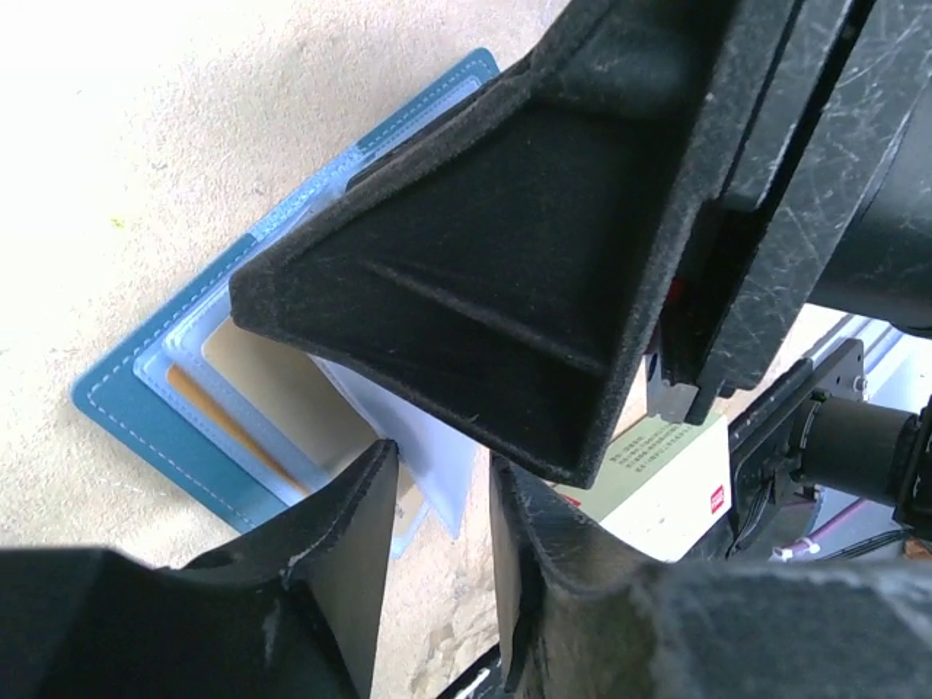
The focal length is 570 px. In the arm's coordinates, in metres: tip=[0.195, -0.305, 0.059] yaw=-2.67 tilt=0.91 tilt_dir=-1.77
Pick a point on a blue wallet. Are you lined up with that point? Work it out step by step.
Blue wallet: pixel (169, 392)
Where the gripper would land if lowered straight down: (360, 413)
Error right in the image ≈ -0.054 m
Error up in the image ≈ 0.014 m
Image right, in the arm's axes = (cos(yaw), sin(yaw)) = (cos(-2.67), sin(-2.67)) = (-0.891, -0.454)
Image up, in the arm's axes = (-sin(yaw), cos(yaw)) = (0.454, -0.891)
Move = error right × image right + error up × image up = -0.054 × (-0.891, -0.454) + 0.014 × (0.454, -0.891) = (0.054, 0.012) m
Goal = tip + move = (0.195, -0.305) + (0.054, 0.012) = (0.249, -0.293) m
Distance to move = √(0.054² + 0.012²) = 0.055 m
Lined up (within 0.02 m)? 0.055 ≥ 0.02, so no
